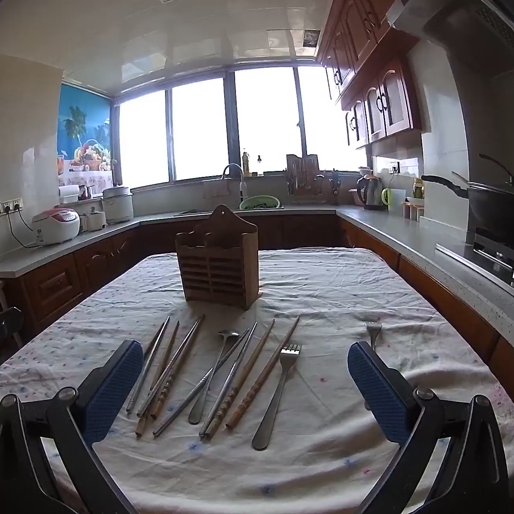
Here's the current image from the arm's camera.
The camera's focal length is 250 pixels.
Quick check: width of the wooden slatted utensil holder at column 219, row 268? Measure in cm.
15.8 centimeters
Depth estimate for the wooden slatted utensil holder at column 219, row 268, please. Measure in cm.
44.0 centimeters
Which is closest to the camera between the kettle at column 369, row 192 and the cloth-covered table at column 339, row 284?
the cloth-covered table
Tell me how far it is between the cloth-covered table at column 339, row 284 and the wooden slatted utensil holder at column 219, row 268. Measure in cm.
26.5 centimeters
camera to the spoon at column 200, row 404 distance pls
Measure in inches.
9.4 inches
